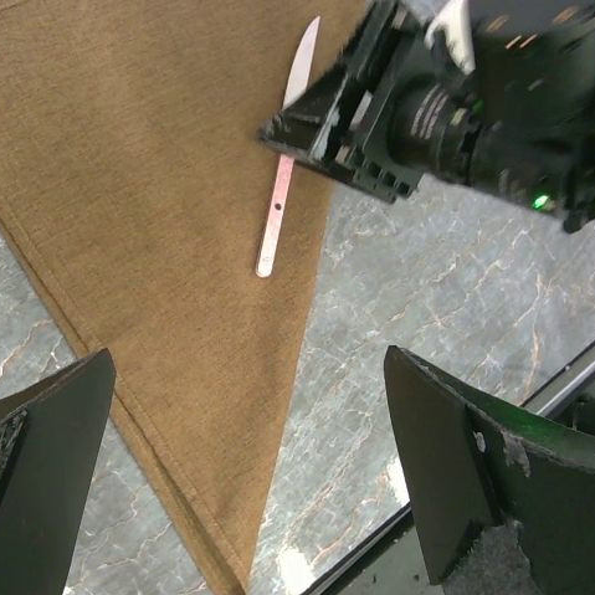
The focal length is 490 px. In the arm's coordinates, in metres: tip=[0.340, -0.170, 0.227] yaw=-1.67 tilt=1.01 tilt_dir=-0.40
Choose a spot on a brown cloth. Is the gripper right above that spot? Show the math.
Brown cloth: pixel (101, 121)
Going straight down, the gripper lands at: (123, 345)
Offset right in the picture ≈ -0.019 m
Offset up in the picture ≈ 0.157 m
Picture right, in the arm's axes = (cos(yaw), sin(yaw)) = (cos(-1.67), sin(-1.67)) = (-0.099, -0.995)
Picture up, in the arm's axes = (-sin(yaw), cos(yaw)) = (0.995, -0.099)
Move = offset right × picture right + offset up × picture up = -0.019 × (-0.099, -0.995) + 0.157 × (0.995, -0.099) = (0.158, 0.003) m
Target = tip + move = (0.340, -0.170) + (0.158, 0.003) = (0.498, -0.167) m
Length of the move = √(0.158² + 0.003²) = 0.158 m
Lined up (within 0.02 m)? 0.158 ≥ 0.02, so no
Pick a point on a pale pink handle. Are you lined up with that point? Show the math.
Pale pink handle: pixel (268, 245)
Going straight down, the gripper lands at: (123, 345)
Offset right in the picture ≈ 0.113 m
Offset up in the picture ≈ 0.078 m
Picture right, in the arm's axes = (cos(yaw), sin(yaw)) = (cos(-1.67), sin(-1.67)) = (-0.099, -0.995)
Picture up, in the arm's axes = (-sin(yaw), cos(yaw)) = (0.995, -0.099)
Move = offset right × picture right + offset up × picture up = 0.113 × (-0.099, -0.995) + 0.078 × (0.995, -0.099) = (0.066, -0.120) m
Target = tip + move = (0.340, -0.170) + (0.066, -0.120) = (0.406, -0.290) m
Length of the move = √(0.066² + (-0.120)²) = 0.137 m
Lined up (within 0.02 m)? 0.137 ≥ 0.02, so no
